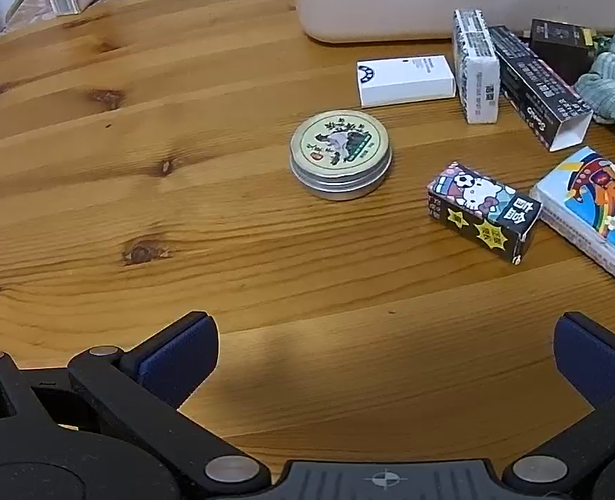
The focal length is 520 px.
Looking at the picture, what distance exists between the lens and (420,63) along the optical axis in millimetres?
317

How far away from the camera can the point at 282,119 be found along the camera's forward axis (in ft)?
1.054

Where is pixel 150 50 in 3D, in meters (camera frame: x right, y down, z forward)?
(-0.138, -0.164, 0.407)

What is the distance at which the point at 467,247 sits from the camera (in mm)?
243

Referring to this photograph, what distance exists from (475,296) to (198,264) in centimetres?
13.5

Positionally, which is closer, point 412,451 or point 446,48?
point 412,451

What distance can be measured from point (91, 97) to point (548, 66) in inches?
13.12

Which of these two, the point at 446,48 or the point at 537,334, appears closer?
the point at 537,334

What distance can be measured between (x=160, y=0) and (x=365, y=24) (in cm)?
24.9

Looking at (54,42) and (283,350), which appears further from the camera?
(54,42)

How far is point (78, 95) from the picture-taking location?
378 millimetres

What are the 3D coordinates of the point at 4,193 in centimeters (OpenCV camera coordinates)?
(-21.2, -3.2, 31.7)

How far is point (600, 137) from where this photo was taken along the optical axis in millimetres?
277

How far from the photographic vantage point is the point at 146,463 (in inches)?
2.57

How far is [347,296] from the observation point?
0.774 feet

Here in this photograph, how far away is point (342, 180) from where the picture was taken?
10.17 inches

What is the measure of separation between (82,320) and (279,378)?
10.8cm

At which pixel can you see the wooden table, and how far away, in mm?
(108, 168), 316 mm
